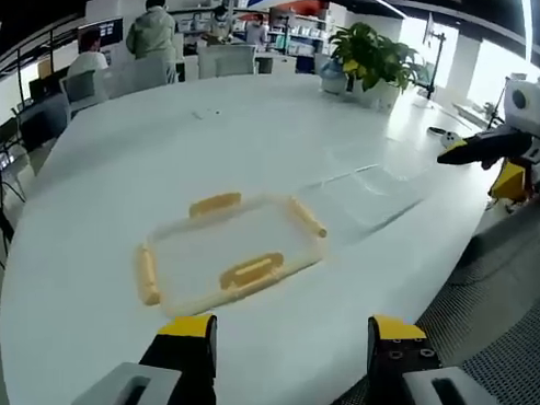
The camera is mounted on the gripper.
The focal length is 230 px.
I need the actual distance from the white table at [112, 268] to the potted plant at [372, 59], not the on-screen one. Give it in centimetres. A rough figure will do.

about 89 cm

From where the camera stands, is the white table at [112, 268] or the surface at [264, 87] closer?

the white table at [112, 268]

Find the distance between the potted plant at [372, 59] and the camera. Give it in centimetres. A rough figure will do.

about 64 cm

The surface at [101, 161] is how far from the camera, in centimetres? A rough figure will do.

about 38 cm

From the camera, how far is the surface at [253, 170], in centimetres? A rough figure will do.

about 36 cm

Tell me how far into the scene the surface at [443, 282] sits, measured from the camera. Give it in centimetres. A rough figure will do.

about 21 cm

